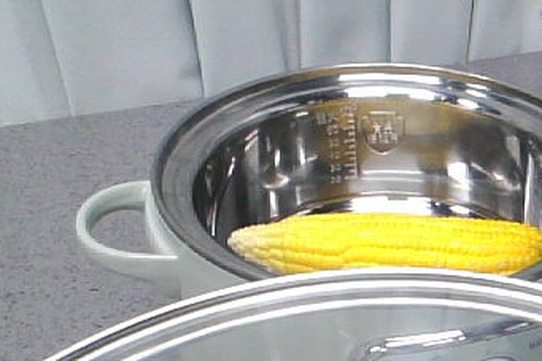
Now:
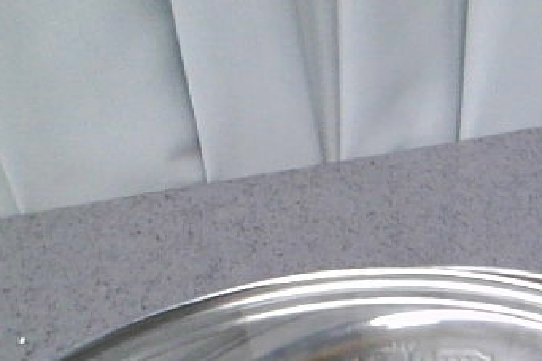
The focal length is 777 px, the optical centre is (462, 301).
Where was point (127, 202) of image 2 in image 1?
[149, 108]
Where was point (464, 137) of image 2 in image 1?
hidden
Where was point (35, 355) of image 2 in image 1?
[100, 187]
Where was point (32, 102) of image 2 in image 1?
[86, 27]
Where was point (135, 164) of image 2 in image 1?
[154, 80]
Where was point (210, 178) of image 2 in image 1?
[207, 94]
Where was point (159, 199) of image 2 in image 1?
[171, 107]
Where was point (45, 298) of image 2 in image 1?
[100, 159]
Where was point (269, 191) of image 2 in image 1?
hidden
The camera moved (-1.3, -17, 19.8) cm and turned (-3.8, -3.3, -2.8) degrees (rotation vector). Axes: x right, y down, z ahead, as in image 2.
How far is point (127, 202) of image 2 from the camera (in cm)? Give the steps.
Same point in image 1: (149, 108)
Lens distortion: small
With the camera's turn undone = (149, 108) rotated by (3.8, 3.3, 2.8) degrees = (205, 43)
Shift in y = 43 − 202 = -159 px
Pixels from centre = 43 − 301 = -258 px
Depth = (focal length × move down − pixels from centre × move ahead) ÷ shift = (777 × (-17) − (-258) × 19.8) ÷ (-159) = (-13209 − (-5108.4)) ÷ (-159) = -8100.6 ÷ (-159) = 50.9 cm
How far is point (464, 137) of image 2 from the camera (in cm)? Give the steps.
Same point in image 1: hidden, so can't triangulate
Estimated depth ≈ 60.4 cm
